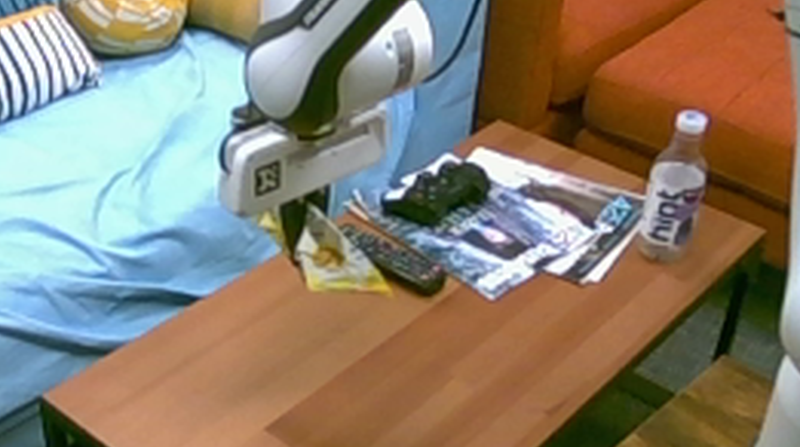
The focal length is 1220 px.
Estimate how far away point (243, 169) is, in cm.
115.6
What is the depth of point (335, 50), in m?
0.97
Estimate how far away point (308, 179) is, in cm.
121.8
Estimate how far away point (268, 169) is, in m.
1.18
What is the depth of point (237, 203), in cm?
117.0
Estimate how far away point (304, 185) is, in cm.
121.9
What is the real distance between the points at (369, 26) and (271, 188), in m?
0.28
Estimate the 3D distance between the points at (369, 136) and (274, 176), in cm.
12.6
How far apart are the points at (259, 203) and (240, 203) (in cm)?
2.4
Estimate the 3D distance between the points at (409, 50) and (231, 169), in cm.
21.2
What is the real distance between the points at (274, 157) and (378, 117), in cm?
13.2
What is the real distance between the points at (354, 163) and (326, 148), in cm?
4.6
